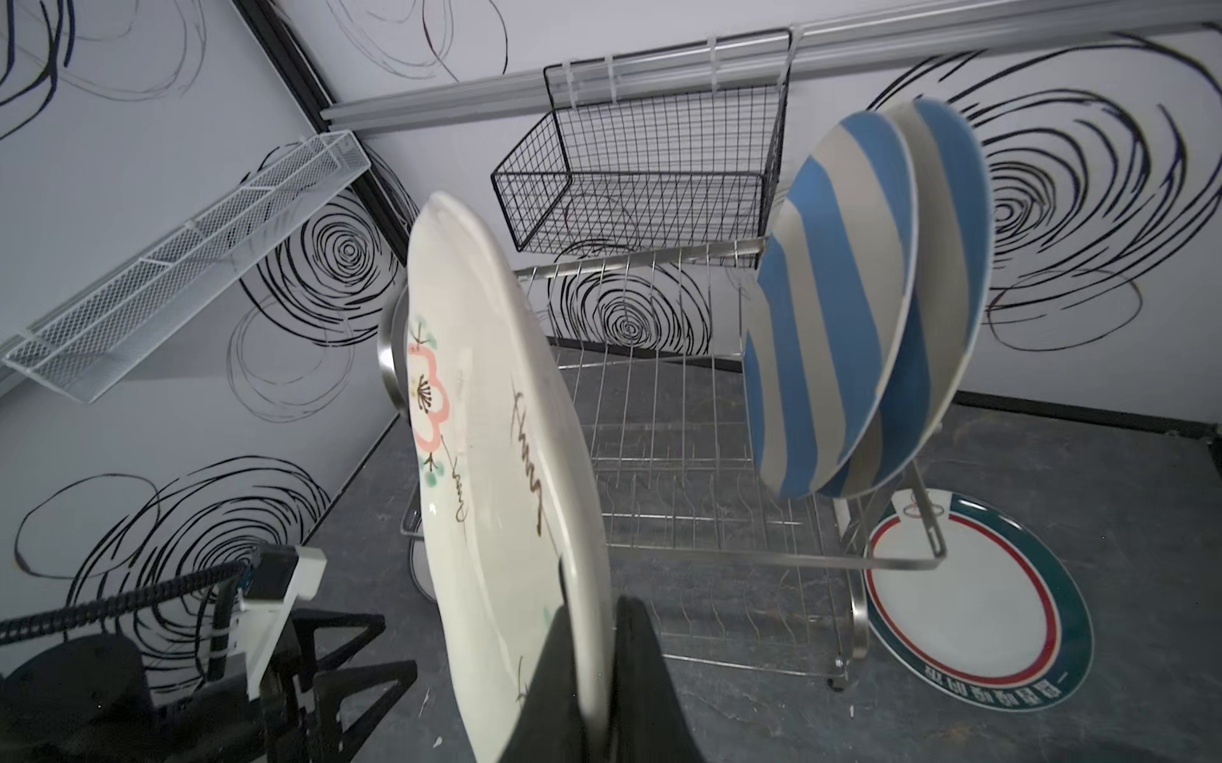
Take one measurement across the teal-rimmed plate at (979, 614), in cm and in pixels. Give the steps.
Actual span ≈ 18.9 cm
Edges: (929, 683), (1042, 542)
Span in the image = √((1042 - 929)² + (683 - 542)²) = 181 px
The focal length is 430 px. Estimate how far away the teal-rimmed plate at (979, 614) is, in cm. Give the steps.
Distance = focal length · actual span / span in the image = 430 · 18.9 / 181 = 44.9 cm
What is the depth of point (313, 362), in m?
0.730
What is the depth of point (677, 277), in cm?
67.6
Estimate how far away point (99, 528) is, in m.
0.528
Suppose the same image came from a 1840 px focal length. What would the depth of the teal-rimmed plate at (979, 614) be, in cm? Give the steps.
Distance = focal length · actual span / span in the image = 1840 · 18.9 / 181 = 192.1 cm
